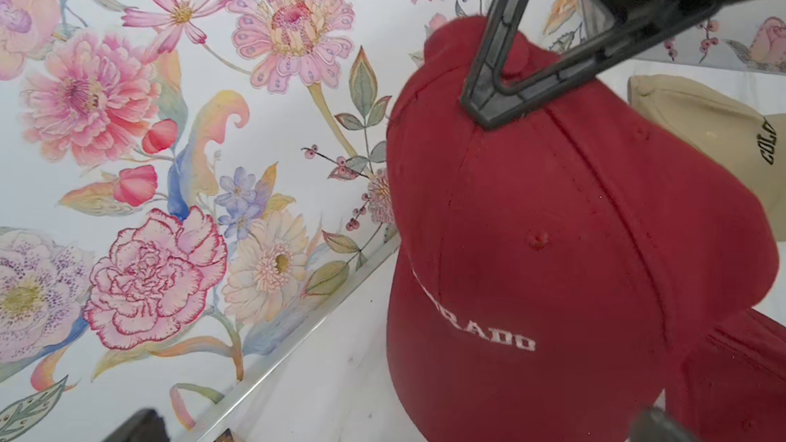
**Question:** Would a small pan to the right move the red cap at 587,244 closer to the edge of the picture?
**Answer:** no

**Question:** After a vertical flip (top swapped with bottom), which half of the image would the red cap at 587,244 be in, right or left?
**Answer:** right

